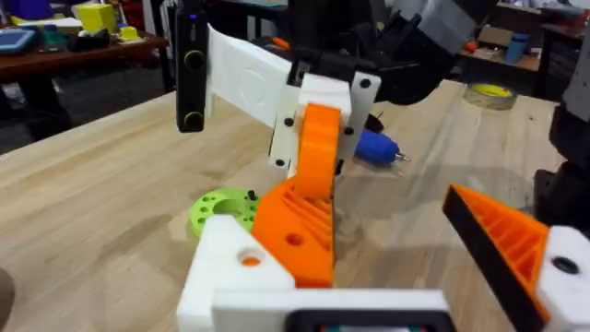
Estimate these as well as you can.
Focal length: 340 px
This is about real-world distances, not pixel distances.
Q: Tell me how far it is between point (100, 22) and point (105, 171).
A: 1247 mm
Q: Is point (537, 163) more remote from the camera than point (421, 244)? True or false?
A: true
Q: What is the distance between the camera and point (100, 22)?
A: 1417 mm
